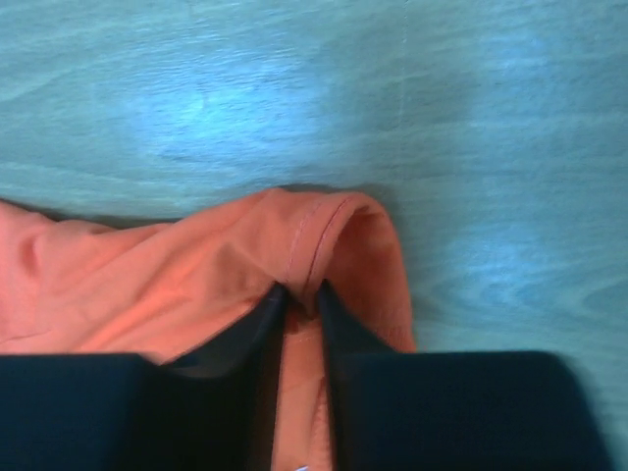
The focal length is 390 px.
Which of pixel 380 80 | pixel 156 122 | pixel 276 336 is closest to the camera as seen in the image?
pixel 276 336

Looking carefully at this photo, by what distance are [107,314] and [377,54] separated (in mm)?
150

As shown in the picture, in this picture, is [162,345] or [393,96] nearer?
[393,96]

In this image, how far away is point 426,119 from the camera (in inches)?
4.95

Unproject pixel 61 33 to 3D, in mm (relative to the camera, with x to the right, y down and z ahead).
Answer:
(-99, -79, 147)

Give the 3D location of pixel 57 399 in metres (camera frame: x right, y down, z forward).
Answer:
(-0.022, 0.013, 0.032)

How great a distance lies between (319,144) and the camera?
0.14 m

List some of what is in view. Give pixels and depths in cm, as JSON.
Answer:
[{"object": "orange hem", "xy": [314, 236], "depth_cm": 12.4}]

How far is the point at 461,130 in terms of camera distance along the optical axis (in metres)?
0.12

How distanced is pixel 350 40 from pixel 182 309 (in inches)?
4.57

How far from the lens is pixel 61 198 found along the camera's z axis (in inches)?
6.87

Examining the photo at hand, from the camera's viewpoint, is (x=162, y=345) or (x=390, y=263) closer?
(x=390, y=263)

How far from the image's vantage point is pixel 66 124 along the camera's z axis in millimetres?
160

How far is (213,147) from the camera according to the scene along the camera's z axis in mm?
148

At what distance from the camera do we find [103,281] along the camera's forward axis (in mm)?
162

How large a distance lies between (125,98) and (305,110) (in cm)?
7.4

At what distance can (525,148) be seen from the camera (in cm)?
12.1

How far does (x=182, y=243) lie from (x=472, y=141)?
0.11 metres
